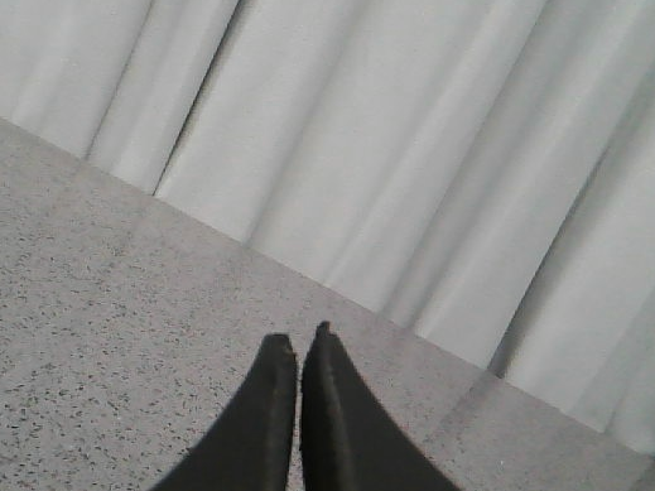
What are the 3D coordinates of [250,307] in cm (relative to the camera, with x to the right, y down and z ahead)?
(-6.0, 4.8, 48.8)

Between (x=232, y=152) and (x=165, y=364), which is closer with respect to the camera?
(x=165, y=364)

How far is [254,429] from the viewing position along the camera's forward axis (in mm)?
82

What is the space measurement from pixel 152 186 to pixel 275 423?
545 mm

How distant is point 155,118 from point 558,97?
0.387 m

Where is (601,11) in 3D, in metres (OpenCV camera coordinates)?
(0.263, -0.224, 0.599)

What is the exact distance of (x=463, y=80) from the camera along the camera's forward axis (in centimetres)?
59.1

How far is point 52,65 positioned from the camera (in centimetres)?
55.7

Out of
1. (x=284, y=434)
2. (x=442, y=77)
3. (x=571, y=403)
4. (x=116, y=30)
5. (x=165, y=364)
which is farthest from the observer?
(x=571, y=403)

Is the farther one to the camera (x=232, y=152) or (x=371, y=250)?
(x=371, y=250)

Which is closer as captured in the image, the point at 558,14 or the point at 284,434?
the point at 284,434

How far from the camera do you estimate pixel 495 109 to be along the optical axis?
24.84 inches

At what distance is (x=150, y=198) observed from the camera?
0.589 m

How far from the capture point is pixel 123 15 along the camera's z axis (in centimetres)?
55.0

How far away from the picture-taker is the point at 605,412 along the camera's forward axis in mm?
700

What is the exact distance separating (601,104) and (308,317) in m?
0.352

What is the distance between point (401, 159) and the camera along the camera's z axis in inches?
24.02

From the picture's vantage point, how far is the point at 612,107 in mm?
620

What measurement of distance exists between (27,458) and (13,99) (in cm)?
43.0

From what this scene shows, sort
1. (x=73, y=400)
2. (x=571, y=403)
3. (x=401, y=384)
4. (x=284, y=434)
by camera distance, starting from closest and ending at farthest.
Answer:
(x=284, y=434) → (x=73, y=400) → (x=401, y=384) → (x=571, y=403)

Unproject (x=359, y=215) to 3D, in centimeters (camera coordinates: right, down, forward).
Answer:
(3.2, -3.1, 63.0)

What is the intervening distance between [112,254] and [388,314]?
1.059ft

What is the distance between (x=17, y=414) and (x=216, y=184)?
369 millimetres
